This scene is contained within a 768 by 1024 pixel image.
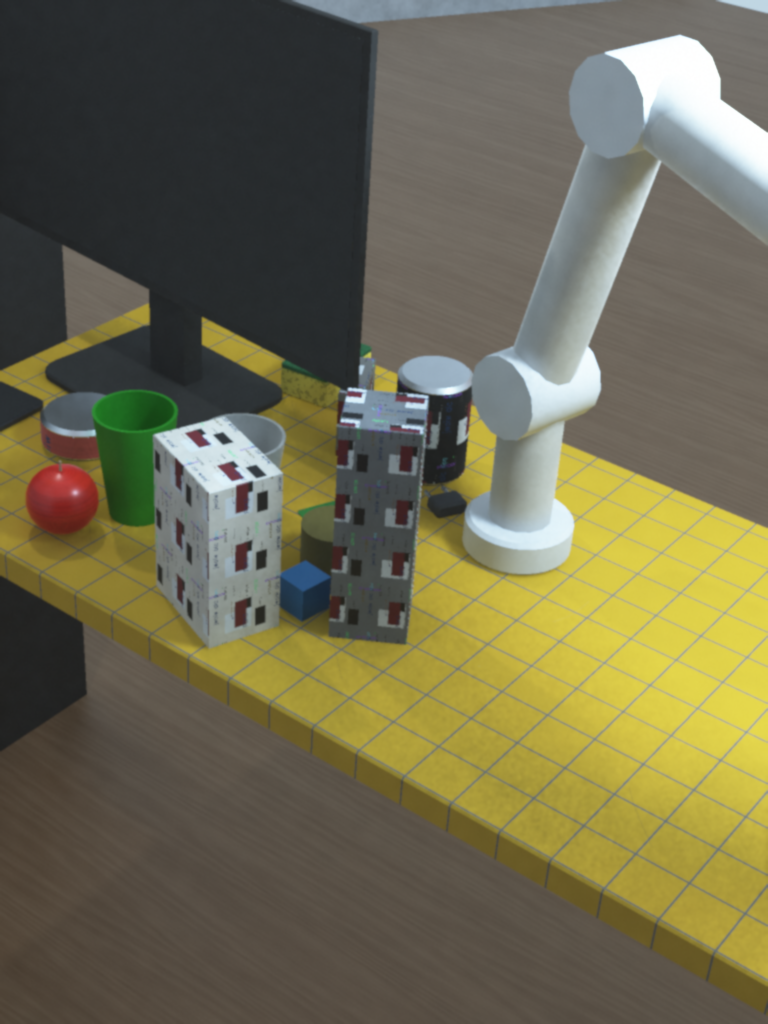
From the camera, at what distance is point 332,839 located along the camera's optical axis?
7.447ft

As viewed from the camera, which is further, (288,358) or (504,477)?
(288,358)

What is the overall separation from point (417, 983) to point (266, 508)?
95.3cm

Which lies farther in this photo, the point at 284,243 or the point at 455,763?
the point at 284,243

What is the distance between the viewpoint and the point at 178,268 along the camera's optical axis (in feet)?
5.409

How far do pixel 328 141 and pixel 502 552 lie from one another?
396 mm

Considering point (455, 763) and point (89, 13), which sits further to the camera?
point (89, 13)

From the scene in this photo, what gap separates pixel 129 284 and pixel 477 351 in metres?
0.808

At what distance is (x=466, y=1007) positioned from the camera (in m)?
2.041

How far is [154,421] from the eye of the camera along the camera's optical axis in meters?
1.532

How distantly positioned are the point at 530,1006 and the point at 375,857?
0.313m

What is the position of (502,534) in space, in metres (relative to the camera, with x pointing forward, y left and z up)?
(1.491, -0.108, -0.020)

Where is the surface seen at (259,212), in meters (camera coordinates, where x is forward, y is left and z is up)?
(1.531, 0.116, 0.280)

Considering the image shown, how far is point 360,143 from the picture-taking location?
1407 mm

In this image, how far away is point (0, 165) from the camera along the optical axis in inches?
70.87

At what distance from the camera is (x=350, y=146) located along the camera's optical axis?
1416 millimetres

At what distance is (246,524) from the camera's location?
1336 mm
